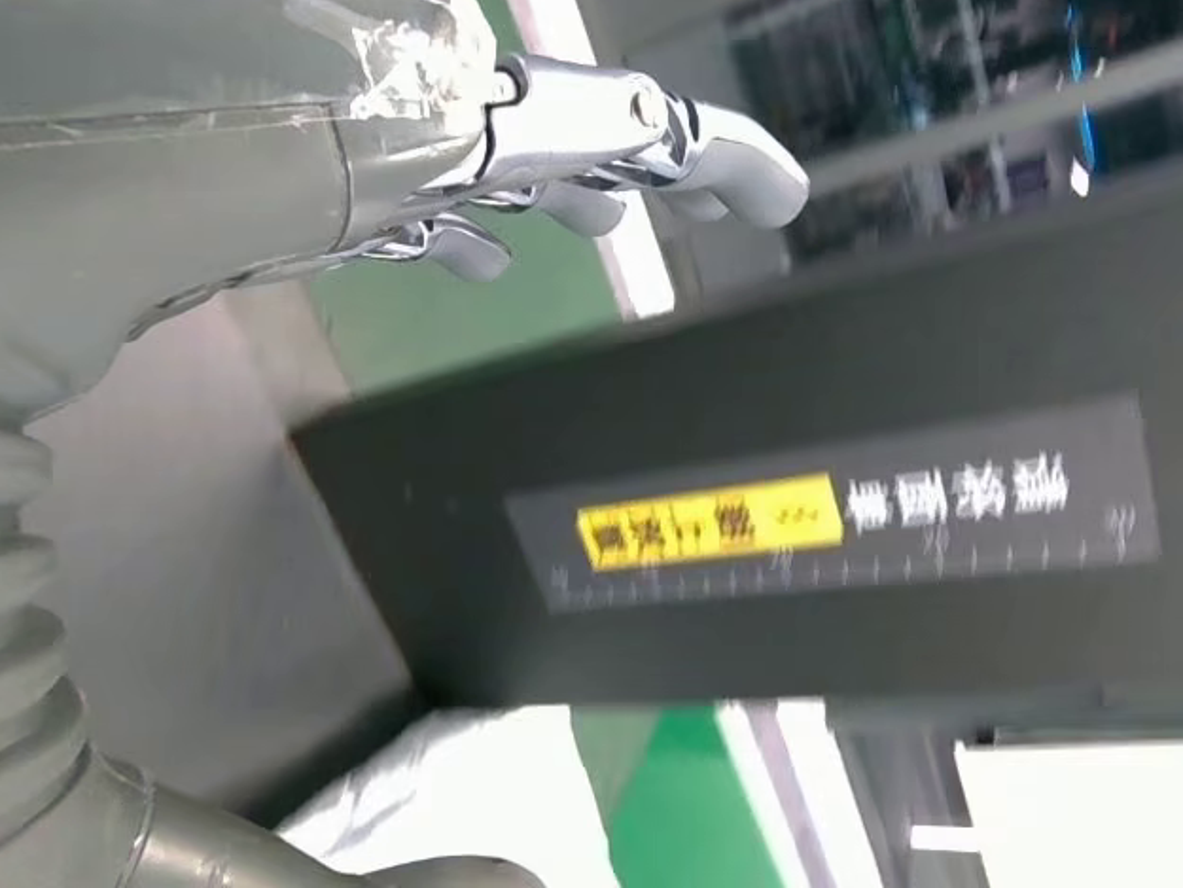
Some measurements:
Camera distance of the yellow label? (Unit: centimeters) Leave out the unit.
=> 27
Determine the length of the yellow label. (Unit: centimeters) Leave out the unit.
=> 9
